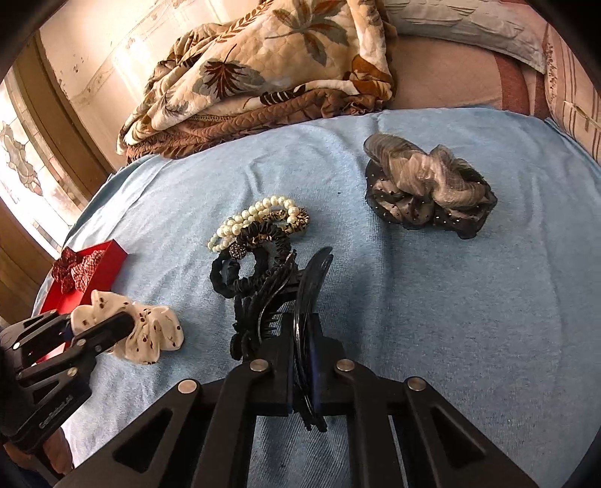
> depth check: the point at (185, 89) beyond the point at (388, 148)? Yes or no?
Yes
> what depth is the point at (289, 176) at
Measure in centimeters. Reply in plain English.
Estimated at 25.2 cm.
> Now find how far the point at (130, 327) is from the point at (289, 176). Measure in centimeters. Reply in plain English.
Looks like 22.1 cm.
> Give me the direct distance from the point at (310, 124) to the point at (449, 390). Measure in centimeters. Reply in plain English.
Looks like 39.6 cm.
